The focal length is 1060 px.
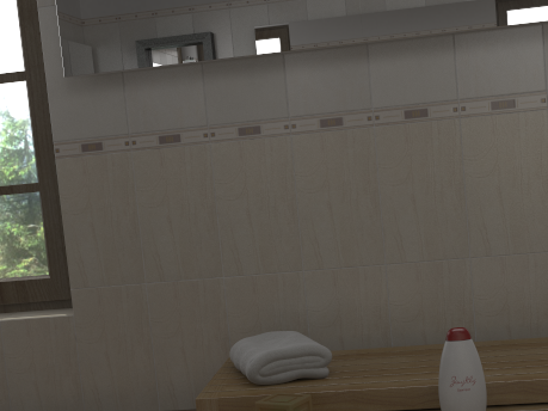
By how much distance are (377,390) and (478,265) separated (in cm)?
86

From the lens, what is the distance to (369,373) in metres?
3.40

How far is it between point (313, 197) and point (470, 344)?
1090mm

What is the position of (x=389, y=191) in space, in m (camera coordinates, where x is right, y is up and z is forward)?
(0.42, 0.05, 3.88)

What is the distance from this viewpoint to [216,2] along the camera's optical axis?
3.83 metres

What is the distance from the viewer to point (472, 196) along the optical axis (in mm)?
3841

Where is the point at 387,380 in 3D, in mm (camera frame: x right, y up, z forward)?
(352, -543, 3279)

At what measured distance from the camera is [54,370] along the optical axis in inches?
161

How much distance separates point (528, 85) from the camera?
379cm

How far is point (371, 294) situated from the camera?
154 inches

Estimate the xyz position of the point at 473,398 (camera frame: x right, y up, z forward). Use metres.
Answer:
(0.56, -0.54, 2.99)

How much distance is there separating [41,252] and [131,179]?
57 cm

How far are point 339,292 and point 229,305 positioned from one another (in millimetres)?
417

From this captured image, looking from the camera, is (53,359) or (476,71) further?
(53,359)

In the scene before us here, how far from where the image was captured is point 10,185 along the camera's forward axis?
4.23 m

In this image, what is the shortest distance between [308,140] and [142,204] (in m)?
0.67

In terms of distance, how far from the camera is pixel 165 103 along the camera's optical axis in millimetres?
3959

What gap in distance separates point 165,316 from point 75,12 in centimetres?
117

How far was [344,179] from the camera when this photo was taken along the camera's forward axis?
3.89 metres

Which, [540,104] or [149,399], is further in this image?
[149,399]
